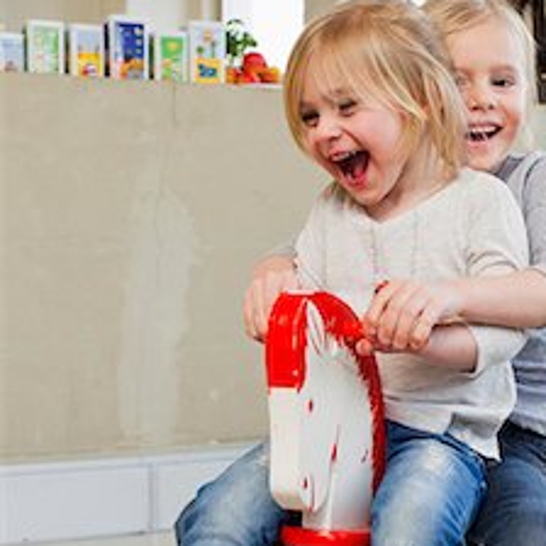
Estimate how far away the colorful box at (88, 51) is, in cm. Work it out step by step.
Endpoints: (85, 23), (85, 77)
True span ≈ 11.8 cm
Span in pixels = 77 - 23 = 54 px
Focal length ≈ 1350 px
Depth = focal length × true span / span in pixels = 1350 × 11.8 / 54 = 295.0 cm
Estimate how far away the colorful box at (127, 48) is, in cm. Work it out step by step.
Endpoints: (127, 18), (127, 79)
True span ≈ 13.6 cm
Span in pixels = 79 - 18 = 61 px
Depth = focal length × true span / span in pixels = 1350 × 13.6 / 61 = 301.0 cm
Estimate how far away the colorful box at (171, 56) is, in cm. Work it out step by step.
Endpoints: (169, 32), (170, 80)
True span ≈ 11.0 cm
Span in pixels = √((170 - 169)² + (80 - 32)²) = 48 px
Depth = focal length × true span / span in pixels = 1350 × 11.0 / 48 = 309.4 cm
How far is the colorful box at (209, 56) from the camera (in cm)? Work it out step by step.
Endpoints: (206, 21), (206, 83)
True span ≈ 14.3 cm
Span in pixels = 83 - 21 = 62 px
Depth = focal length × true span / span in pixels = 1350 × 14.3 / 62 = 311.4 cm
